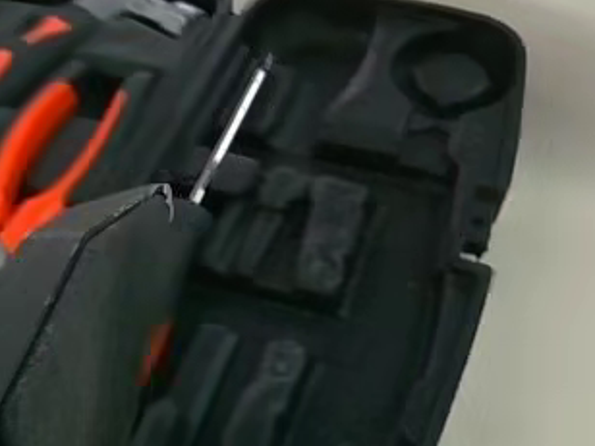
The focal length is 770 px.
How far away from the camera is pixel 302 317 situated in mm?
282

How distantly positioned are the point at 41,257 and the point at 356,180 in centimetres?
24.6

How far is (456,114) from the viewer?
0.328 m

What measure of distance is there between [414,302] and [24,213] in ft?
0.503

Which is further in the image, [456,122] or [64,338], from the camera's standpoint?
[456,122]

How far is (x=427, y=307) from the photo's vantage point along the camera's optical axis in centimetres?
27.7

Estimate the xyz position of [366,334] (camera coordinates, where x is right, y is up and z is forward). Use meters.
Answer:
(0.025, -0.040, 0.275)

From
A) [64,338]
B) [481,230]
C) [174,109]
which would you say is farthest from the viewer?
[174,109]

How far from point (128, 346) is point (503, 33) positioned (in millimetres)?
296

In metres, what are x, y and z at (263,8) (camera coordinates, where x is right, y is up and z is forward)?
(-0.016, 0.105, 0.371)

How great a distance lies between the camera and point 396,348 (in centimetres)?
27.0

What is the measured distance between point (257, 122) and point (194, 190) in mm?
44

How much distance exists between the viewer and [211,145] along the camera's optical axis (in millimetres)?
325

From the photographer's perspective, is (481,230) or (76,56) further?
(76,56)

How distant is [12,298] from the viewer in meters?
0.072

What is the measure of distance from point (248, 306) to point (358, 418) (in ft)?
0.195

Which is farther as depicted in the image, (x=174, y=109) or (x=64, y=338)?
(x=174, y=109)

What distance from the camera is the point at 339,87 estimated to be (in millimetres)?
340

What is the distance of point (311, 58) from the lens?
0.360 metres

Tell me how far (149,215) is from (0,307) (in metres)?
0.027

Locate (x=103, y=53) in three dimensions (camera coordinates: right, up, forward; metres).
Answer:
(-0.090, 0.079, 0.359)

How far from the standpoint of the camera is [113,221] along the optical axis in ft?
0.281

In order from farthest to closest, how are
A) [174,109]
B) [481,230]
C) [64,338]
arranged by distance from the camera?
[174,109] > [481,230] > [64,338]
